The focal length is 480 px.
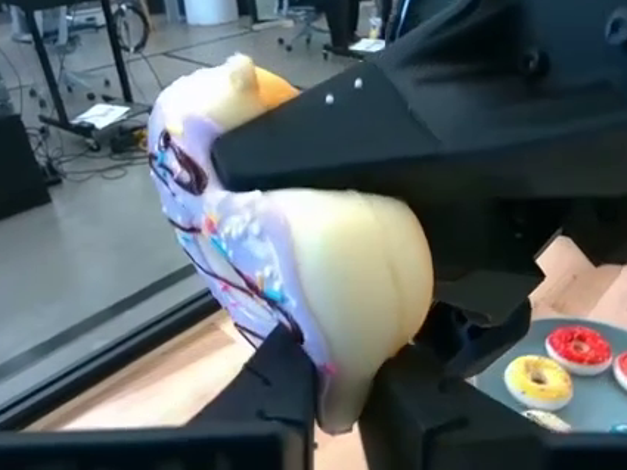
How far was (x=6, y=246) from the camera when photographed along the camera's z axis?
6.845 feet

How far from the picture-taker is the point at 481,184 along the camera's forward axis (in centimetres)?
8.4

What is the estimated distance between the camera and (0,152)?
7.022 ft

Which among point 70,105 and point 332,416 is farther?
point 70,105

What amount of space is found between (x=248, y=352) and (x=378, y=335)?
0.38 meters

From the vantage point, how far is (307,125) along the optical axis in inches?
3.30

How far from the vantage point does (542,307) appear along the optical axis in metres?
0.48

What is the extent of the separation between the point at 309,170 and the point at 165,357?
1.318 ft

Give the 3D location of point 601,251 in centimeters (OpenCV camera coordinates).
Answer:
(7.5, 0.4, 12.7)

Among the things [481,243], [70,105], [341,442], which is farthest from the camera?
[70,105]

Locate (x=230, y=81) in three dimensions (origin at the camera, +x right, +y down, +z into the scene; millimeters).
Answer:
(-16, -29, 90)

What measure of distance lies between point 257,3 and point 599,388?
5.64 metres

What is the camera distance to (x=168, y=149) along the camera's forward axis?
94 mm

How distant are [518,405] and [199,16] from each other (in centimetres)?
572.6

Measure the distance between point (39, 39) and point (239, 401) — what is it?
323.8 cm

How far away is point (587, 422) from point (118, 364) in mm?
388

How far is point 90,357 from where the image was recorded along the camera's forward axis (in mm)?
413

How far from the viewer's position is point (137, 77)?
3804 mm

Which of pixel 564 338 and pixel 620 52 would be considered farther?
pixel 564 338

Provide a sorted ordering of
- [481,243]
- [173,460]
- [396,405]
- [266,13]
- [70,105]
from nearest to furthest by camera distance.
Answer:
[173,460]
[396,405]
[481,243]
[70,105]
[266,13]

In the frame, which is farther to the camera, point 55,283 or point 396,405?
point 55,283

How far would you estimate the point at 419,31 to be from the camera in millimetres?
94

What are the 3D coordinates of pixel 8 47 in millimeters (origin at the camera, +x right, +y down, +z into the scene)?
(-2136, -1310, 3261)
